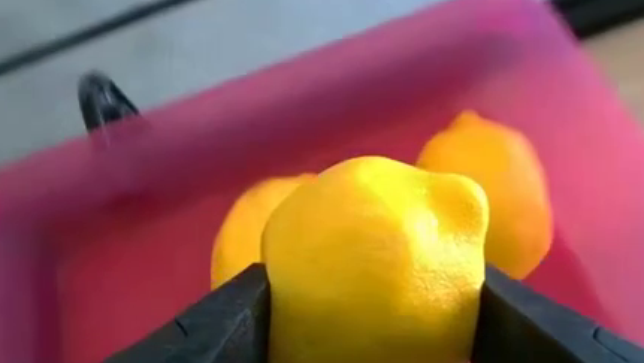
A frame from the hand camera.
nearest to cam (the pink tray at pixel <50, 277>|the yellow lemon at pixel <372, 284>): The yellow lemon.
distance from camera to the surface at <314, 205>: 9.8 centimetres.
depth of the surface at <580, 32>: 24.6 centimetres.
deeper of the surface at <623, 324> and the surface at <151, 209>: The surface at <151, 209>.
distance camera to the surface at <82, 335>: 22.2 centimetres.
lens-to-surface at <316, 135> distance: 23.2 centimetres.
